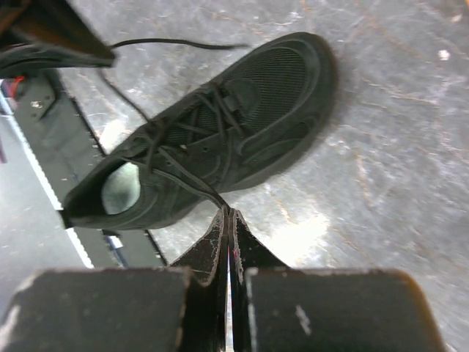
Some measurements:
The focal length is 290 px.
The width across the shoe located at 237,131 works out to 0.10 m.
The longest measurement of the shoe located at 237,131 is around 0.25 m.
